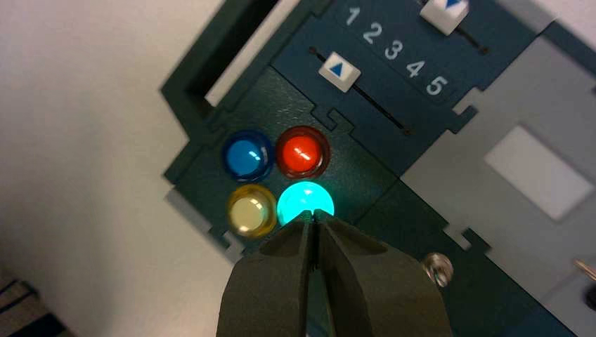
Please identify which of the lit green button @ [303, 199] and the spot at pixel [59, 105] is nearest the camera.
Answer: lit green button @ [303, 199]
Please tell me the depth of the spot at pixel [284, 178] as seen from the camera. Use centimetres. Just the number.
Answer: 17.8
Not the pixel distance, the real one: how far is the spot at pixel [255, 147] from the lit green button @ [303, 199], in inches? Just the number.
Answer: 1.6
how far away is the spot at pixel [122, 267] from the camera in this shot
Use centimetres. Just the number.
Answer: 30.5
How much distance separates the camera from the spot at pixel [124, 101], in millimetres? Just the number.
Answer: 290
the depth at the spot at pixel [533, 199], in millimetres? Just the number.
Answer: 155
